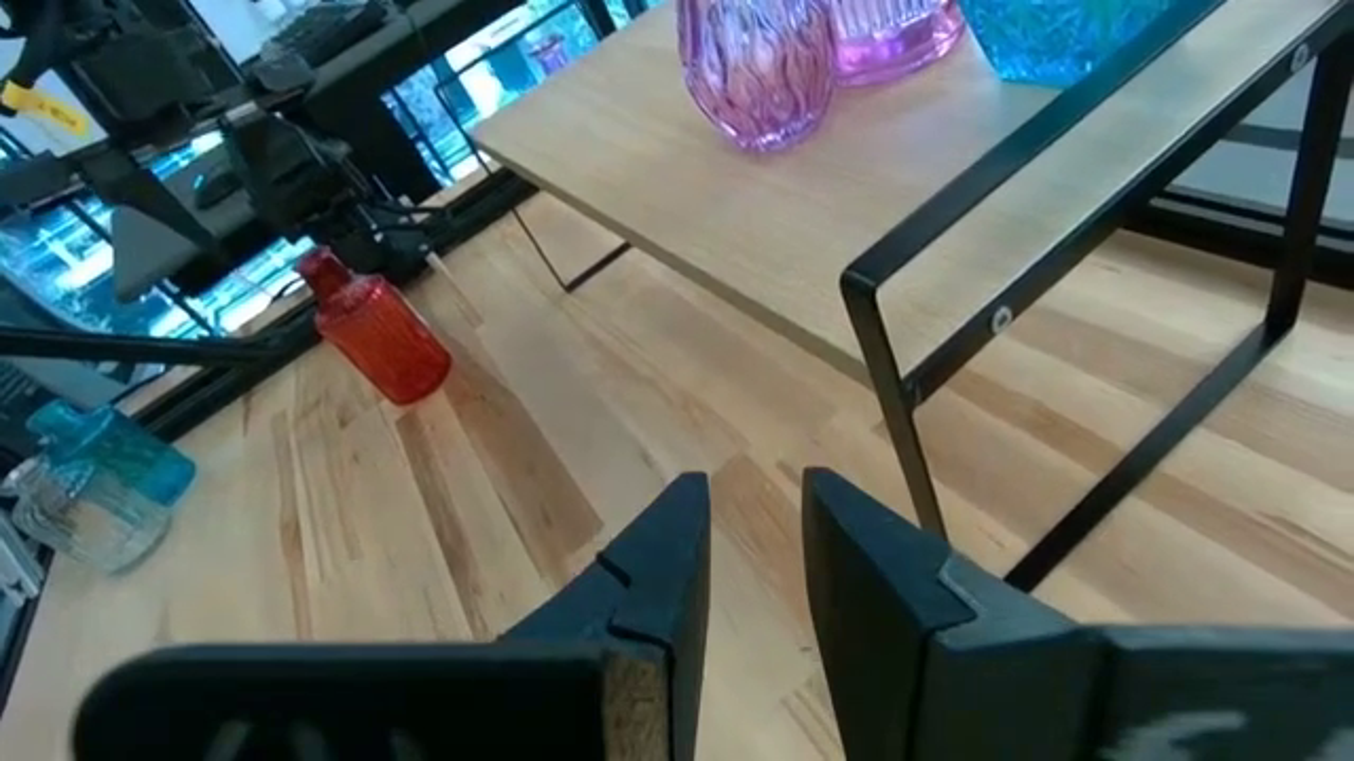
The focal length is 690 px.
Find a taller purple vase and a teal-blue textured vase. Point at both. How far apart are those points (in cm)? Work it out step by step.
Taller purple vase: pixel (754, 43), depth ≈ 24.2 cm
Teal-blue textured vase: pixel (1046, 39), depth ≈ 21.9 cm
Gap across the image ≈ 9.3 cm
Depth gap = 24.2 - 21.9 = 2.3 cm
Straight-line distance = √(gap across the image² + depth gap²) = √(9.3² + 2.3²) = 9.6 cm
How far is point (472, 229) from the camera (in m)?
0.724
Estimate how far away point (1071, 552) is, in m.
0.269
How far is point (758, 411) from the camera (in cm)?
38.9
